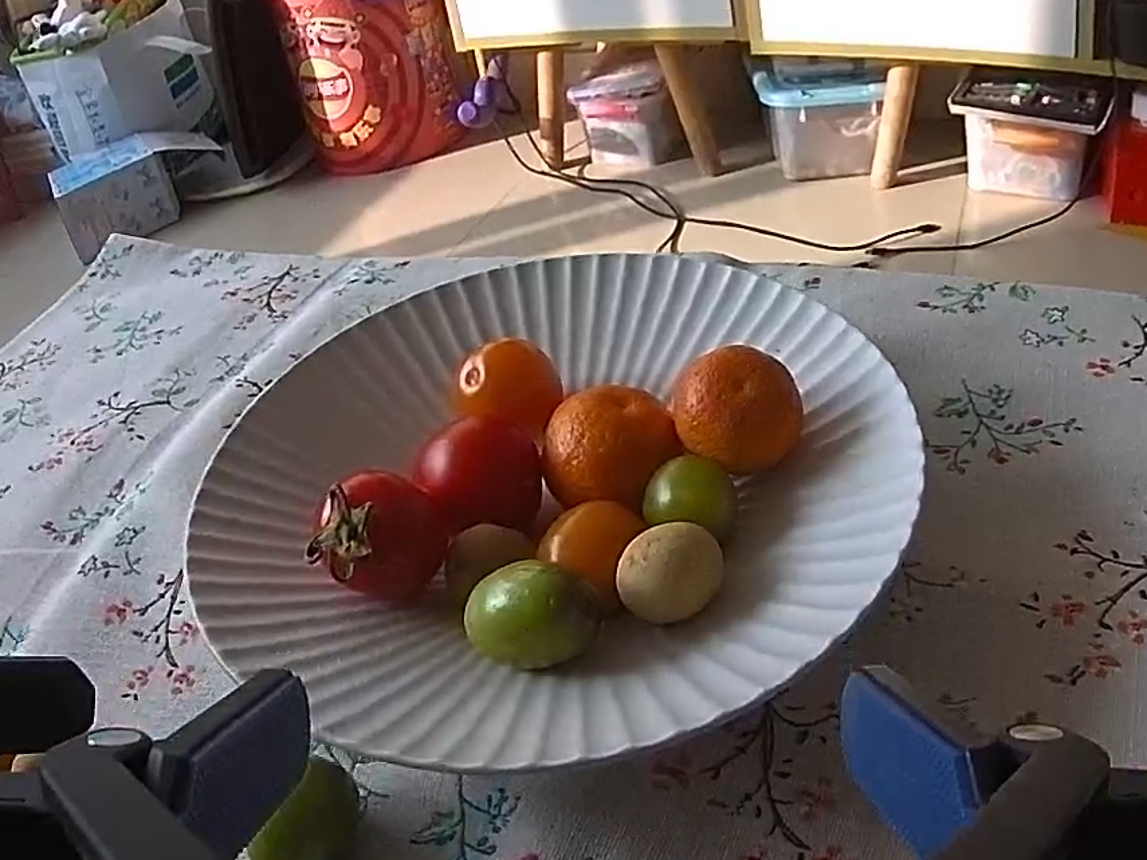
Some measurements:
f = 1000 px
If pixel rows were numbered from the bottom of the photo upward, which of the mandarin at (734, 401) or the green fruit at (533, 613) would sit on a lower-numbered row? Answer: the green fruit
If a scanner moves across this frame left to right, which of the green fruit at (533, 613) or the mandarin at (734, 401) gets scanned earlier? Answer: the green fruit
